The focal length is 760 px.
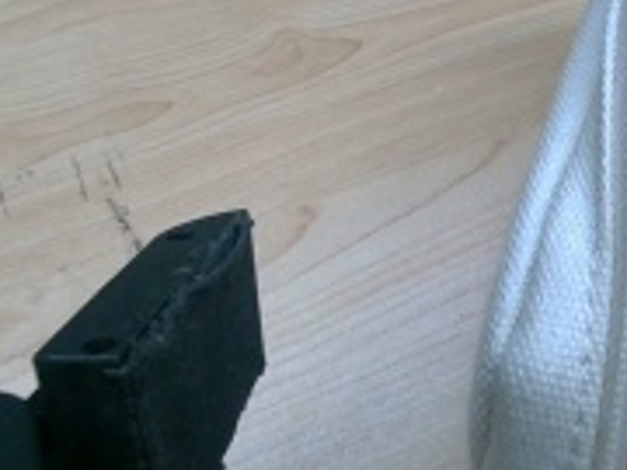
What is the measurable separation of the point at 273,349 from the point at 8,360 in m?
0.061

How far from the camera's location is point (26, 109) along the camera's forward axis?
0.805 feet

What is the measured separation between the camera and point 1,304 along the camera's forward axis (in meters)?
0.201

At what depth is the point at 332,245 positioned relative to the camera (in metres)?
0.209

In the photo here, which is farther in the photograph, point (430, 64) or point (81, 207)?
point (430, 64)

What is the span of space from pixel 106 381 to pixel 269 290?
12.5 cm

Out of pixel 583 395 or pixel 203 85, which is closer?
pixel 583 395

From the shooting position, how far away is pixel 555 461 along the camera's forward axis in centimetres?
7.6

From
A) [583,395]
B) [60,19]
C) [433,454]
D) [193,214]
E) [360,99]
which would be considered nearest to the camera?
[583,395]

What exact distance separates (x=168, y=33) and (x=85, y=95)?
38mm

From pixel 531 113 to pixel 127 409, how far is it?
0.639ft

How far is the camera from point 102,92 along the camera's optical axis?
9.84 inches

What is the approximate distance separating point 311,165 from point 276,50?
54mm

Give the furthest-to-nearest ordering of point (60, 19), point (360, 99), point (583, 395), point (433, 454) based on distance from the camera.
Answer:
point (60, 19)
point (360, 99)
point (433, 454)
point (583, 395)

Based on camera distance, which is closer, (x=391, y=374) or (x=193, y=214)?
(x=391, y=374)

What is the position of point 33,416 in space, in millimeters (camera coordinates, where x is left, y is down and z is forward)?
(26, 18, 78)

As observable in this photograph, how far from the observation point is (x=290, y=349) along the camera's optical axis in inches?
7.41

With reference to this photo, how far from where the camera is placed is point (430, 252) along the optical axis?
20.5cm

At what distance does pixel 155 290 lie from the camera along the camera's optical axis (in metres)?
0.090

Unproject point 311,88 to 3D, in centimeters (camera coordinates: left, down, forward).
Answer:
(-0.1, -4.7, 25.0)

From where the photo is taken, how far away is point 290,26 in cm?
27.1

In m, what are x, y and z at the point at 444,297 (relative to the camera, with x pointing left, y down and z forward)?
(-0.034, 0.016, 0.196)

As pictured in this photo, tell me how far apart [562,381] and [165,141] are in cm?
17.8
